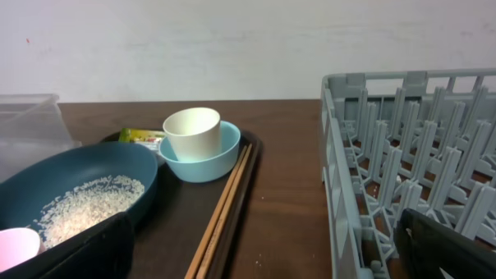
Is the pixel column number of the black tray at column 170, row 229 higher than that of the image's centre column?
no
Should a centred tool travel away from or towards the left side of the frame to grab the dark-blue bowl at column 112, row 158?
towards
